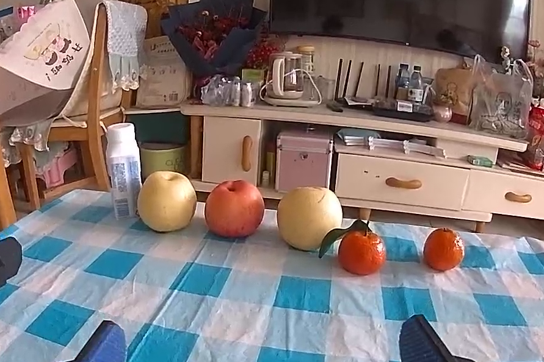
Suppose a pointer is wrongly resting on the apple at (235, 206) instead of the white bottle at (123, 149). To fix it, should it slide left or right in the picture? Answer: Left
Which direction word would guide someone correctly about where the apple is relative to the white bottle at (123, 149), left or right? Answer: Right
